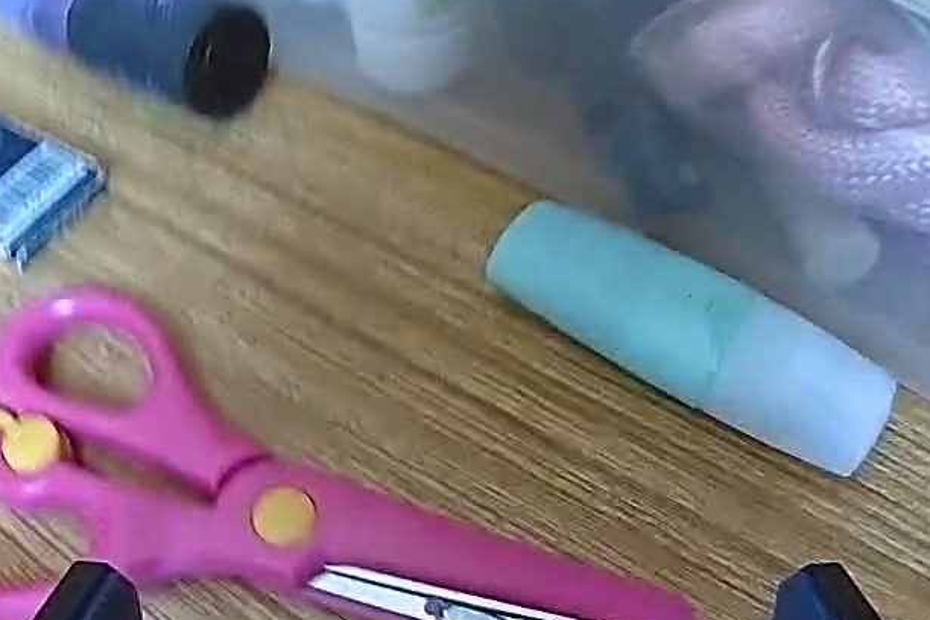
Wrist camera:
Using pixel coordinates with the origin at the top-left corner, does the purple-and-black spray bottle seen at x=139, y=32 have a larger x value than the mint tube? No
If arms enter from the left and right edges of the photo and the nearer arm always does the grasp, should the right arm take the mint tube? Yes
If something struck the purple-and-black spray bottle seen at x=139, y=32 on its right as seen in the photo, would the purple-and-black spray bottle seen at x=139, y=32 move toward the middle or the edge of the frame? The edge
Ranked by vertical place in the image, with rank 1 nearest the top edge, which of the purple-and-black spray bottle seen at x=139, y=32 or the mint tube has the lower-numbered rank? The purple-and-black spray bottle
